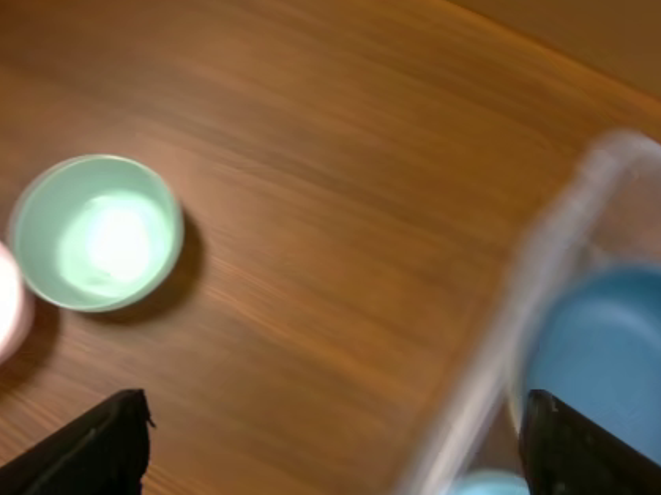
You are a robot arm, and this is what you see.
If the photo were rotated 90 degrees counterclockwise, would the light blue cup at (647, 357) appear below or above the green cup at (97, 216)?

above

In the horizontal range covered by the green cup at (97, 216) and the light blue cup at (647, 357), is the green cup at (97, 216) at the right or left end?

left

